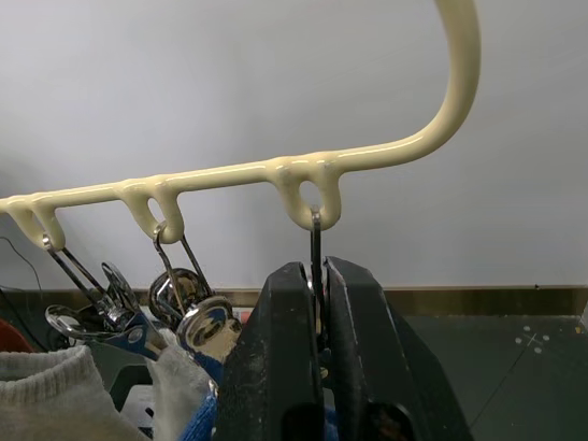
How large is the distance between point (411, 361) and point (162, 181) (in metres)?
0.099

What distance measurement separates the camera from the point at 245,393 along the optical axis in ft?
0.205

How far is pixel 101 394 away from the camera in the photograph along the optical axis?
24.2 cm

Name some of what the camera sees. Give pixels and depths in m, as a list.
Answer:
- metal clip (316, 237): 0.114 m

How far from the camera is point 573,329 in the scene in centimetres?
101.9

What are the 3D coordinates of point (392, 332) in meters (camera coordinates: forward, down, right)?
(0.071, 0.019, 0.017)

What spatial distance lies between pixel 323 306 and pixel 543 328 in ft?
3.736

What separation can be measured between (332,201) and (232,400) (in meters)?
0.071

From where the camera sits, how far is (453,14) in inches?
3.26

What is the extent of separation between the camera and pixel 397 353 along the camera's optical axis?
67mm

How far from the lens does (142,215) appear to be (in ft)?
0.472

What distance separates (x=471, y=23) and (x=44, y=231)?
154 millimetres

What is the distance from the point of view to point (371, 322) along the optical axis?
73 mm

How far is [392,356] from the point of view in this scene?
2.62 inches

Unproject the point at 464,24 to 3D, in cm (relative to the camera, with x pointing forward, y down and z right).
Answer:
(8.2, -3.8, 3.3)
